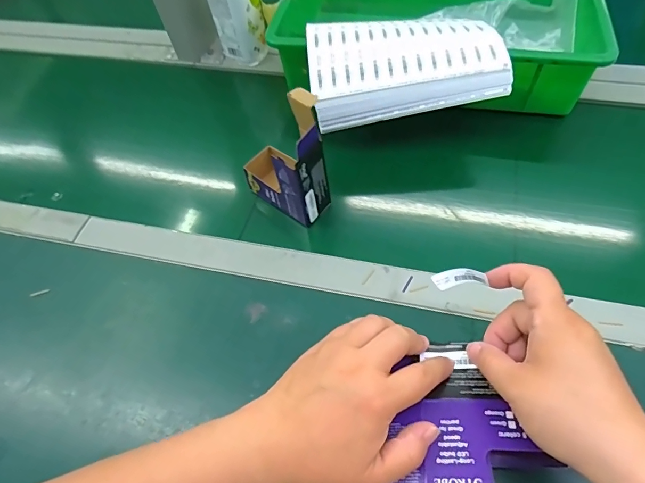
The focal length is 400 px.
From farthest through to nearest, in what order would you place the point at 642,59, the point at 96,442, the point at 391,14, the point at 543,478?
1. the point at 642,59
2. the point at 391,14
3. the point at 96,442
4. the point at 543,478

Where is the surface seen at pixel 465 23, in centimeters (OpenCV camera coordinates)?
(16.9, -25.6, 46.7)

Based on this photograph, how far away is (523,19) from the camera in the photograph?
1.947 ft

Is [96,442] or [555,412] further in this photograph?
[96,442]

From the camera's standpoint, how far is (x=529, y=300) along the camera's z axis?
0.259 metres

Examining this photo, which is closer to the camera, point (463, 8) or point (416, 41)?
point (416, 41)

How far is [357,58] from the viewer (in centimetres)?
45.5

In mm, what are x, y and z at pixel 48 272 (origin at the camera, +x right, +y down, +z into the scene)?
(-305, 35, 465)

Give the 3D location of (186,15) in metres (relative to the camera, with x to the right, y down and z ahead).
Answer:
(-0.197, -0.329, 0.598)

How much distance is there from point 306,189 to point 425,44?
0.214m

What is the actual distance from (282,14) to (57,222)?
0.385 m

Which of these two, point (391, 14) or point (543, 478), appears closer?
point (543, 478)

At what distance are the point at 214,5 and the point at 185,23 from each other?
7.4 centimetres

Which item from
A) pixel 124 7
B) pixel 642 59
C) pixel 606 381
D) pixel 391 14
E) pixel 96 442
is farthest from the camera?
pixel 124 7

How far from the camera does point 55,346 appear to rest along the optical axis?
1.465ft

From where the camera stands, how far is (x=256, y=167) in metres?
0.485

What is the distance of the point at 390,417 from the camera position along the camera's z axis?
0.250 meters

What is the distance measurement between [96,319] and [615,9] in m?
1.068

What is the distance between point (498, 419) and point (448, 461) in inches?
1.78

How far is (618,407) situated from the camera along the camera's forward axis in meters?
0.207

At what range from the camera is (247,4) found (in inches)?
22.19

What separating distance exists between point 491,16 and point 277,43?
0.330m

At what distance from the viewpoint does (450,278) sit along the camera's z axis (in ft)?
1.019
